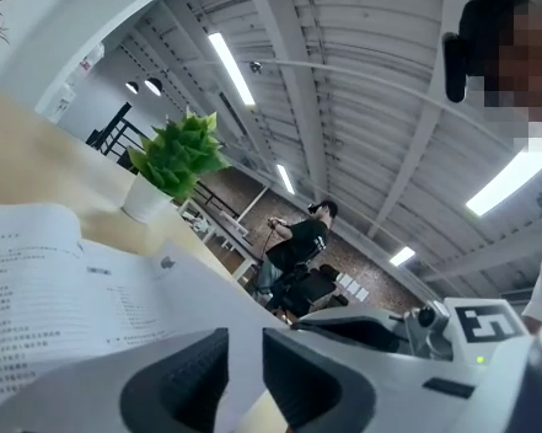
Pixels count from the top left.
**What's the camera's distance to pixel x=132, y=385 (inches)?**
~1.4 in

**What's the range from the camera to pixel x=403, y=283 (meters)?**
~3.848 m

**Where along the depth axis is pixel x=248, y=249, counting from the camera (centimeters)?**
~161.7 cm

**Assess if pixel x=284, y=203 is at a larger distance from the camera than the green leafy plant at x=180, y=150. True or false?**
true

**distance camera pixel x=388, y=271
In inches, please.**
~157.4 in

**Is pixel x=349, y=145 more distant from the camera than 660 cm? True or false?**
false

